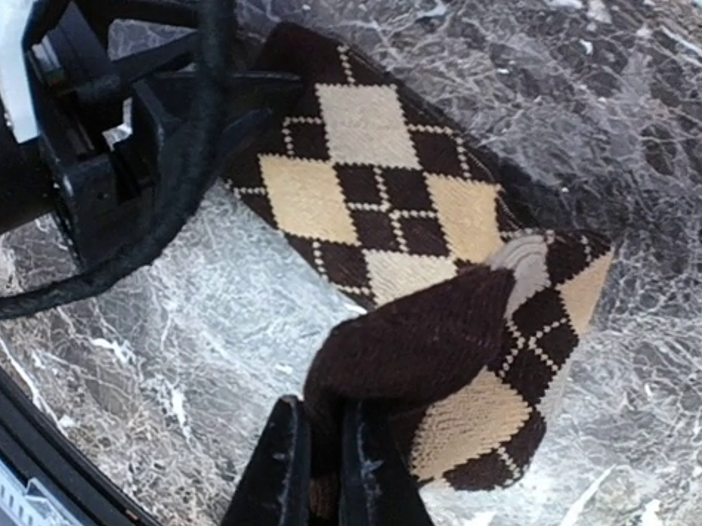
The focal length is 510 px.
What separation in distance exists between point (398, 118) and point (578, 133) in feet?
0.228

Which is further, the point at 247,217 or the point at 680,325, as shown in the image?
the point at 247,217

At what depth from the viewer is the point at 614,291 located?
0.581 ft

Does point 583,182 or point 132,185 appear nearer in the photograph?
point 132,185

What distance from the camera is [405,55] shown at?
0.187 m

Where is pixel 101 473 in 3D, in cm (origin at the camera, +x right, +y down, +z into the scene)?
(-14.8, 12.9, 26.2)

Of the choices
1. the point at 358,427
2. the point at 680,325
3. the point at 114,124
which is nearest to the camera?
the point at 358,427

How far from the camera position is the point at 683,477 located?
6.89 inches

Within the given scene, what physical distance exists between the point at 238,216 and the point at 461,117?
102 mm

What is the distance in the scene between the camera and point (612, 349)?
0.180m

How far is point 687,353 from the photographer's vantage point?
171 mm

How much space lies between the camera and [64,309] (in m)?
0.252

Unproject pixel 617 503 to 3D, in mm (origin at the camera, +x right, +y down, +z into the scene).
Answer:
(117, 105, 184)

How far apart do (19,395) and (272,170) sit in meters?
0.235

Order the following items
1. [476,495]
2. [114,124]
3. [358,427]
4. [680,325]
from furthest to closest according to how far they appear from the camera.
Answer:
[476,495]
[680,325]
[114,124]
[358,427]

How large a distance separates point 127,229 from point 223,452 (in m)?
0.139

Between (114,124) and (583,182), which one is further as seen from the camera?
(583,182)

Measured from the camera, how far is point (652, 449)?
17.8 centimetres

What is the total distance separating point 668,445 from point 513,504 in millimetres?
72

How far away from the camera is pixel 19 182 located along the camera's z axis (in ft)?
0.400

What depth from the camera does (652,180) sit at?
0.168 metres

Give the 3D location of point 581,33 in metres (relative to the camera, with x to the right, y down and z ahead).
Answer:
(0.090, -0.087, 0.167)

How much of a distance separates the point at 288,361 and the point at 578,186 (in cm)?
13.9
